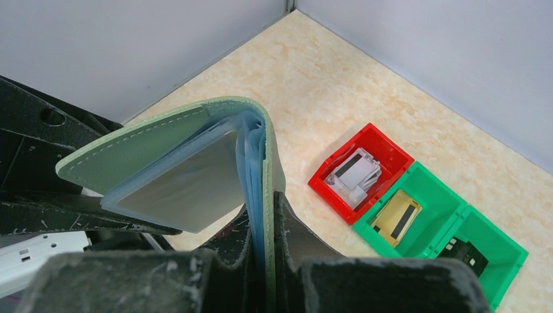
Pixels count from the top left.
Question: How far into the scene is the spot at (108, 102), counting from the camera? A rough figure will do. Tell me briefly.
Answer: Looks like 26 inches.

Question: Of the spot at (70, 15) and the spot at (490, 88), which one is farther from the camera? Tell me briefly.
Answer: The spot at (490, 88) is the more distant one.

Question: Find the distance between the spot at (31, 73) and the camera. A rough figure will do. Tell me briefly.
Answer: 20 inches from the camera.

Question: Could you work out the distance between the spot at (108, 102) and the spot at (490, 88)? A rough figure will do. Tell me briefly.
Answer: I'd say 35 inches.

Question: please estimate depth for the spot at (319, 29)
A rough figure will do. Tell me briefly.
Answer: The spot at (319, 29) sits about 33 inches away.

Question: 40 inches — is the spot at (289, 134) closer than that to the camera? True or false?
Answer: True

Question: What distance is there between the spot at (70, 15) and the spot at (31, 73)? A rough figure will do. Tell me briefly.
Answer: About 5 inches, straight-line.

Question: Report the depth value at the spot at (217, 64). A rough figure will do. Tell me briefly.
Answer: Depth: 30 inches.

